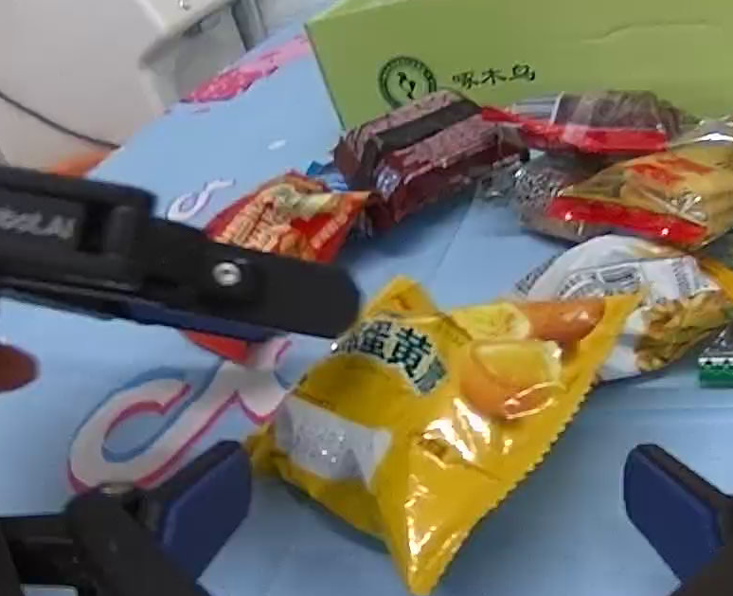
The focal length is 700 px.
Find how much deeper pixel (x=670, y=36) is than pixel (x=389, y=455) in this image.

Approximately 14.2 cm

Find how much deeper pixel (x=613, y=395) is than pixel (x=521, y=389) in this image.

Approximately 5.6 cm

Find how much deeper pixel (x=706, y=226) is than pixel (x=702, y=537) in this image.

Approximately 11.7 cm

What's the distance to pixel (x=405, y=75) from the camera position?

Approximately 38.1 cm

